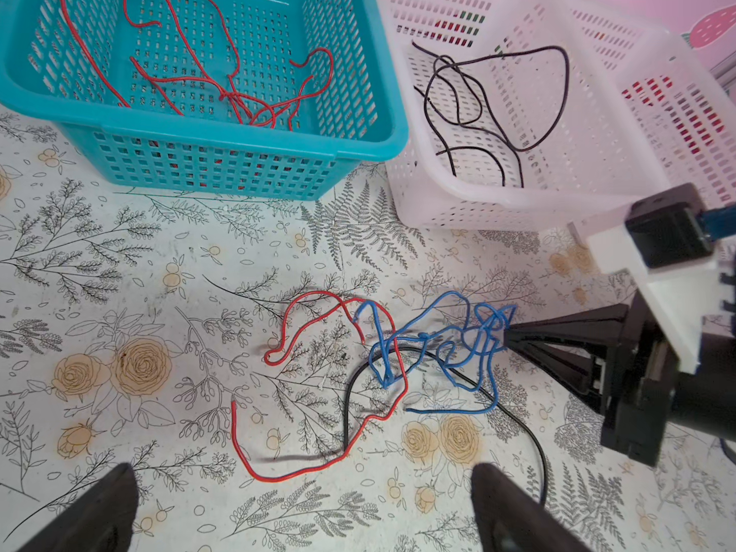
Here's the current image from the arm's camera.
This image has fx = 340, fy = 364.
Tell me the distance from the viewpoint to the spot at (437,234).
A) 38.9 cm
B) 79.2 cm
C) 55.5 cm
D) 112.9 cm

A)

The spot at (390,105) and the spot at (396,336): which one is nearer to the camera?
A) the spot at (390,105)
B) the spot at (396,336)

A)

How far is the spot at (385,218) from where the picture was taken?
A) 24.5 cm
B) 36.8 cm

B)

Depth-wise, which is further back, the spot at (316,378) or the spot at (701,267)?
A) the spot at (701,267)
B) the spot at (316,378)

B)

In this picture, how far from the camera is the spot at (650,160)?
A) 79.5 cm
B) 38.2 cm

B)

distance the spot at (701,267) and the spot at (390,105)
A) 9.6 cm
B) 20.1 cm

B)

